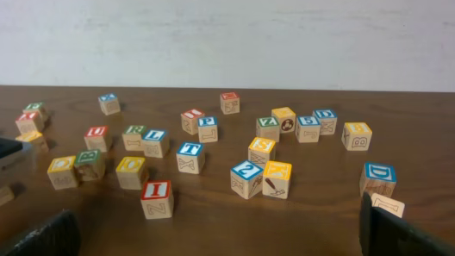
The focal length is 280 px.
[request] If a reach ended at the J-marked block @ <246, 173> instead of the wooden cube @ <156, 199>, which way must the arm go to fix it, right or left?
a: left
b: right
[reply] a
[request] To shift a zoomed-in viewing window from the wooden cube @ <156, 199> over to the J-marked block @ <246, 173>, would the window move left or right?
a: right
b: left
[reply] a
